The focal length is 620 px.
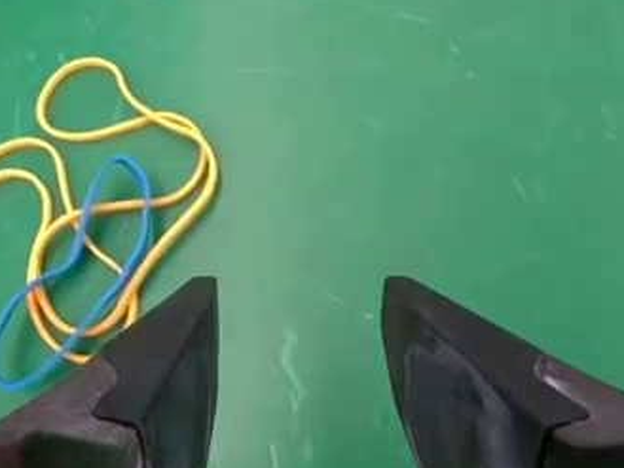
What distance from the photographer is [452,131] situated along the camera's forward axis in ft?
0.638

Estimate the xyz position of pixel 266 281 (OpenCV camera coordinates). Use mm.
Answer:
(-14, 14, 181)

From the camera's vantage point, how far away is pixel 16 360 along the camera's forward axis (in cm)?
17.8

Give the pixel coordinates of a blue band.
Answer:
[76, 281]

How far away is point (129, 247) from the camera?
0.617ft

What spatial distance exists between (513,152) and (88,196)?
0.428 ft

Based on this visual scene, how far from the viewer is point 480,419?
2.92 inches

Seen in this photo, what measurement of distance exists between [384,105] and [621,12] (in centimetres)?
8.2

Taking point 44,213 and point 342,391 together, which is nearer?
point 342,391

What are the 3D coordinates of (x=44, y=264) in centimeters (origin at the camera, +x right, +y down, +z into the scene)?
(-8.6, 1.0, 18.9)

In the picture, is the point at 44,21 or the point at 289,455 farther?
the point at 44,21

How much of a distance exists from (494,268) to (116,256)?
0.111m

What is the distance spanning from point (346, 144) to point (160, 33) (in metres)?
0.085

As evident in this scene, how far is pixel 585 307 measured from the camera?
0.564 ft

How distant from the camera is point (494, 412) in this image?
0.071m

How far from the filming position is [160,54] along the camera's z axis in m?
0.216

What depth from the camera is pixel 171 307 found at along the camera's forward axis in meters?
0.090

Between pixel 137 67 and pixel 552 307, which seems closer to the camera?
pixel 552 307
